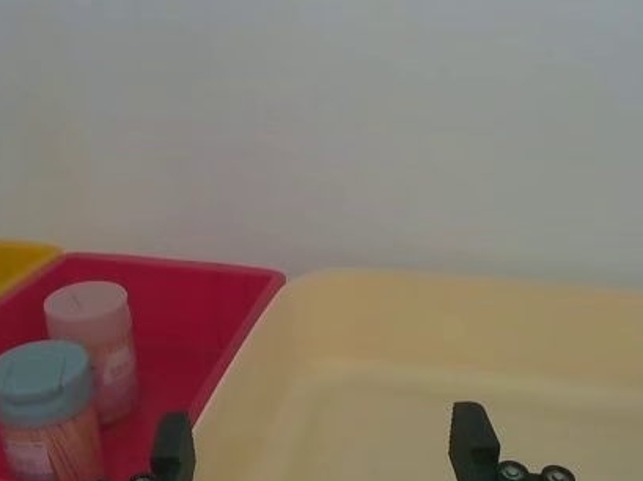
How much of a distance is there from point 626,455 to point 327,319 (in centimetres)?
20.7

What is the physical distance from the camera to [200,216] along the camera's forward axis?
0.562 metres

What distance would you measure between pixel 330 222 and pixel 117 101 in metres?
0.213

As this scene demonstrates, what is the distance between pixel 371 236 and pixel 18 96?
340mm

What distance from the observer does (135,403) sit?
0.400 meters

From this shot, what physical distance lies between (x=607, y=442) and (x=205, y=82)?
0.400 meters

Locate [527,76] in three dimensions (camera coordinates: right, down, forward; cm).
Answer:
(15.3, -12.2, 47.7)

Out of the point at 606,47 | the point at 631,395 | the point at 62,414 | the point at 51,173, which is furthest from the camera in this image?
the point at 51,173

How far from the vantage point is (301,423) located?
0.396 meters

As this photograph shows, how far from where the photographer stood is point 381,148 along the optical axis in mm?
513

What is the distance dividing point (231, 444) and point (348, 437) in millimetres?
95

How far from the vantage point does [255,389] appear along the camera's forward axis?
353 mm

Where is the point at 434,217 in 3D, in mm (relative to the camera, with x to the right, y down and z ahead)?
(94, -18, 525)

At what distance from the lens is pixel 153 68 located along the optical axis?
20.58 inches

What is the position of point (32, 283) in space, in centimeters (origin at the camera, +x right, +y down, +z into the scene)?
(-20.2, 3.0, 42.3)

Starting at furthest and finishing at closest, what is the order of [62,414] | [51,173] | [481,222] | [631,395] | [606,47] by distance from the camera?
1. [51,173]
2. [481,222]
3. [606,47]
4. [631,395]
5. [62,414]

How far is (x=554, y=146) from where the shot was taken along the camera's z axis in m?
0.490

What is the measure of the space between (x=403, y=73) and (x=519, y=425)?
273mm

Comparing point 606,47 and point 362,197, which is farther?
point 362,197

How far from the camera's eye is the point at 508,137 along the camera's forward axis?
0.493m

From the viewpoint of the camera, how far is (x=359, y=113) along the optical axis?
0.507 m

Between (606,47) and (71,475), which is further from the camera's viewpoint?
(606,47)

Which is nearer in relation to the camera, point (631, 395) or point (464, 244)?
point (631, 395)
